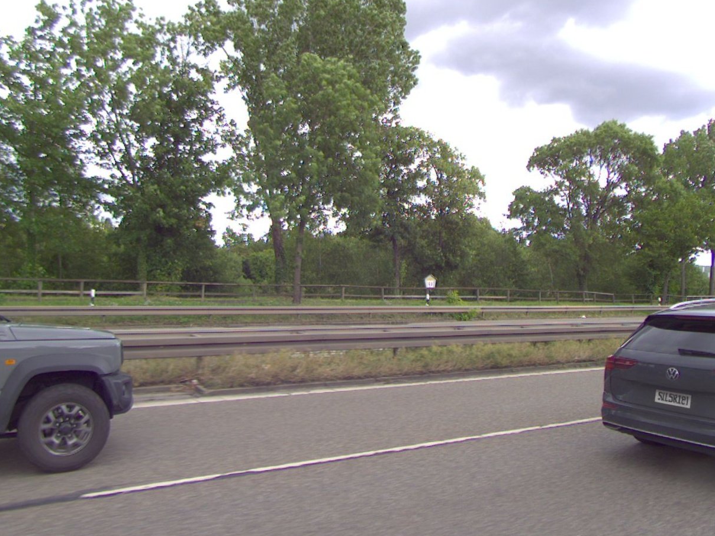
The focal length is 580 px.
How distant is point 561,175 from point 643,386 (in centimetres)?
4691

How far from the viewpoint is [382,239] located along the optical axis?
137 ft

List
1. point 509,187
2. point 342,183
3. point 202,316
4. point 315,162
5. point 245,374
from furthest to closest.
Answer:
point 509,187
point 342,183
point 315,162
point 202,316
point 245,374

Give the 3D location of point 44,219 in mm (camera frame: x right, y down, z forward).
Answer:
(-13875, -2062, 25389)

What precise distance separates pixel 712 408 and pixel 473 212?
35.2 meters

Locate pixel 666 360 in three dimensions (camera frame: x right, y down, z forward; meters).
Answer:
(2.17, 0.63, 4.17)

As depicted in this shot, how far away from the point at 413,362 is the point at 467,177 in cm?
2833

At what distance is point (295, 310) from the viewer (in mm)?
25066

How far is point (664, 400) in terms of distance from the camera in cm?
405

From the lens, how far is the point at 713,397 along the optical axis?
3.95 meters

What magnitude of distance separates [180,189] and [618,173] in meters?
39.4

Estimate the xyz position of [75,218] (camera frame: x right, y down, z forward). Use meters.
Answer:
(-14.79, -2.50, 30.03)

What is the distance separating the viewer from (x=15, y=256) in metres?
29.5

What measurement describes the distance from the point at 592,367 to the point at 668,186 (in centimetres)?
4925

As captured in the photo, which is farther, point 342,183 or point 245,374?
point 342,183

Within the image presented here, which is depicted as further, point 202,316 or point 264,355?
point 202,316

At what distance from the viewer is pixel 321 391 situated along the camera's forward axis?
8403 millimetres

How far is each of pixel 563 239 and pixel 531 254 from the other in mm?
11764

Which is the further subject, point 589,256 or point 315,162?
point 589,256

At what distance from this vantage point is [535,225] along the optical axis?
4810cm

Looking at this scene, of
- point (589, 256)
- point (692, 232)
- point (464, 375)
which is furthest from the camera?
point (589, 256)

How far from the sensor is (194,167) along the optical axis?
2905 centimetres

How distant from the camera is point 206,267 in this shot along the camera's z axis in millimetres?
34916
